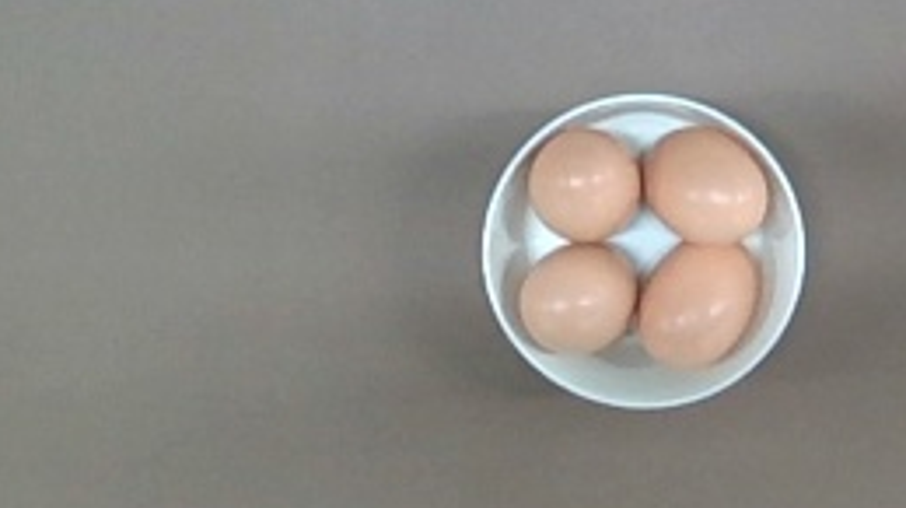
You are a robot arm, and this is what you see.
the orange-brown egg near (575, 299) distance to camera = 504 millimeters
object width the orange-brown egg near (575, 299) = 43 millimeters
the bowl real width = 122 millimeters
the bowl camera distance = 519 millimeters
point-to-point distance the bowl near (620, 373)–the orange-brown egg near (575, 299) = 38 millimeters
